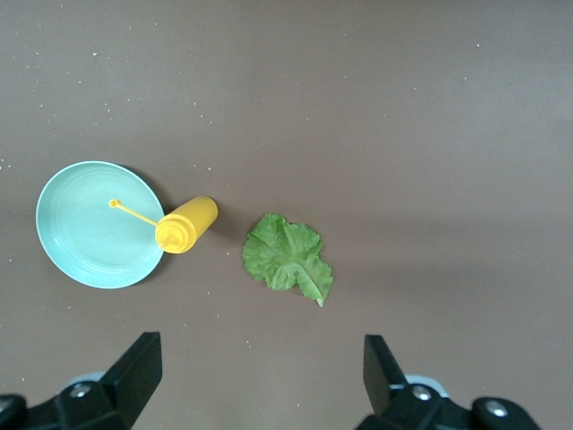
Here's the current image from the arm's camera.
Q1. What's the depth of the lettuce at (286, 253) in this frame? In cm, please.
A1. Depth: 54.3 centimeters.

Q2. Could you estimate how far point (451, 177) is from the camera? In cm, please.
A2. That's 52.2 centimeters.

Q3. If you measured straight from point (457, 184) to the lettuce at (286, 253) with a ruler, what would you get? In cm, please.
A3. It comes to 28.1 centimeters.

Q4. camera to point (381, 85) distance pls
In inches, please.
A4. Close to 19.5 inches.

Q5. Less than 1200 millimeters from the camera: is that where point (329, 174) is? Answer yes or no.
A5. Yes.

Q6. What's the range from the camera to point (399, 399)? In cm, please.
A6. 10.2 centimeters from the camera.

